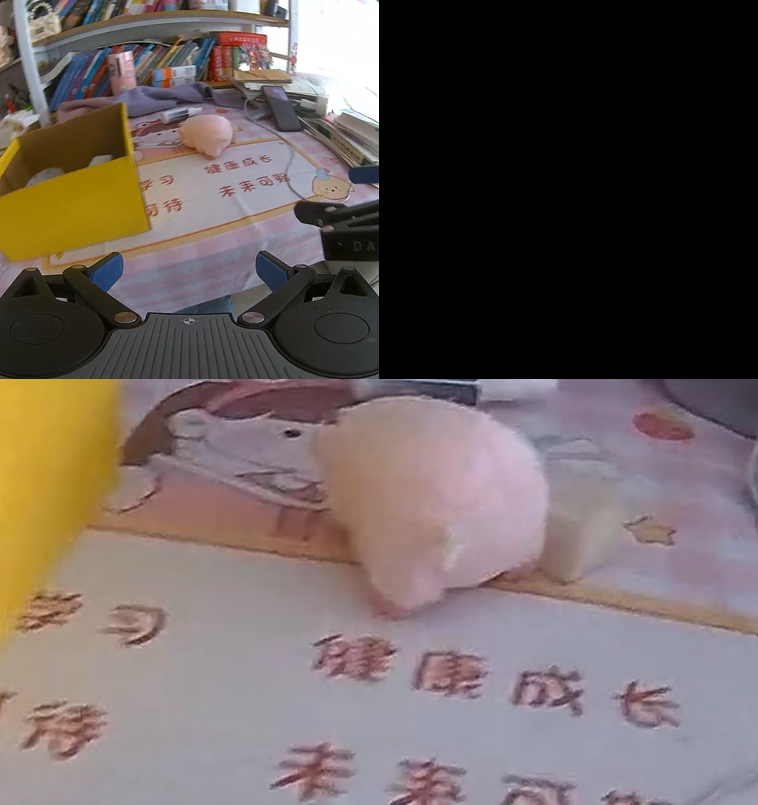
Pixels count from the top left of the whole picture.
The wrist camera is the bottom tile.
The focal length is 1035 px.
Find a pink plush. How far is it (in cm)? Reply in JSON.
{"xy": [432, 502], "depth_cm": 36.9}
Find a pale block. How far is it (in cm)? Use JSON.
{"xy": [584, 528], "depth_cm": 43.7}
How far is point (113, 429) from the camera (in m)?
0.443
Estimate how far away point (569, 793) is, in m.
0.335
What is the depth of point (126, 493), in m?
0.465
